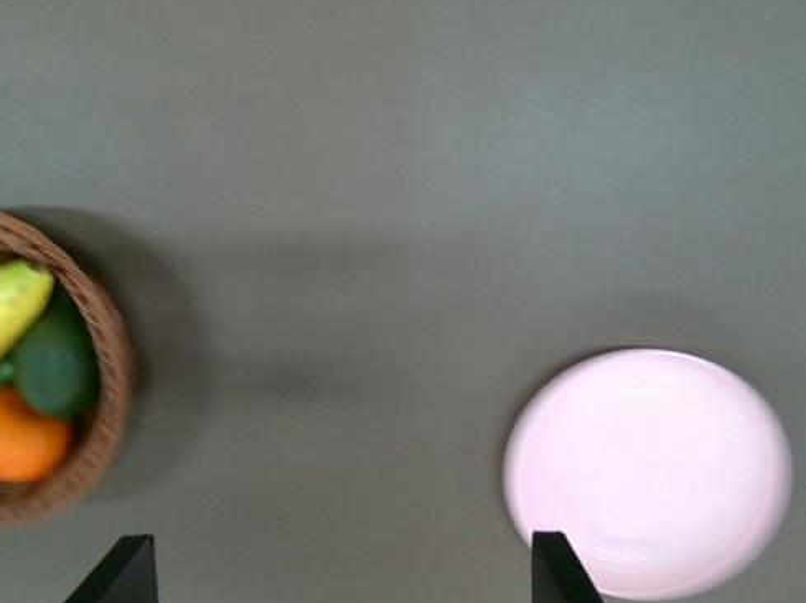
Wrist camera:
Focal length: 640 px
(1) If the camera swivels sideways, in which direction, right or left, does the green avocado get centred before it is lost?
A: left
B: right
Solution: A
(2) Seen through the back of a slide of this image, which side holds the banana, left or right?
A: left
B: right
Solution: B
